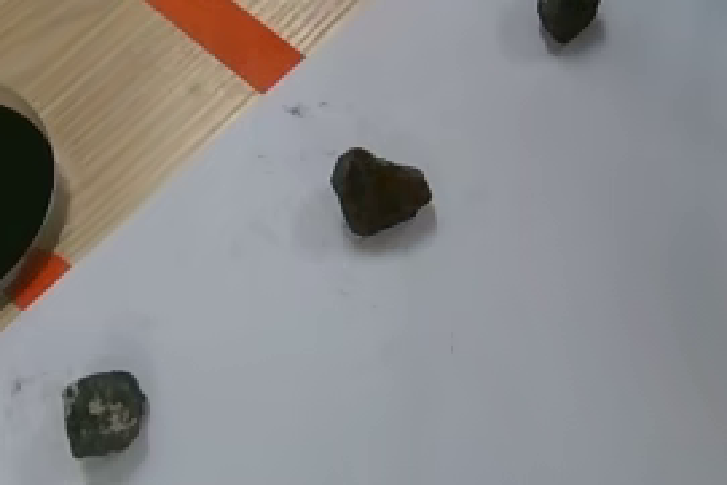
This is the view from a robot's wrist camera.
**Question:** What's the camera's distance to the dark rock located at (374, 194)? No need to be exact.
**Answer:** 299 millimetres

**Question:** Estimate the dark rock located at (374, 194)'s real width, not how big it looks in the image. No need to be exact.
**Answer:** 25 millimetres

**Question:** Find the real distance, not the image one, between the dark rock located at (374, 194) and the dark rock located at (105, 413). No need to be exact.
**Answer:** 95 millimetres

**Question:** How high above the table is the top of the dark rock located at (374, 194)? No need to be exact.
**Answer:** 20 millimetres

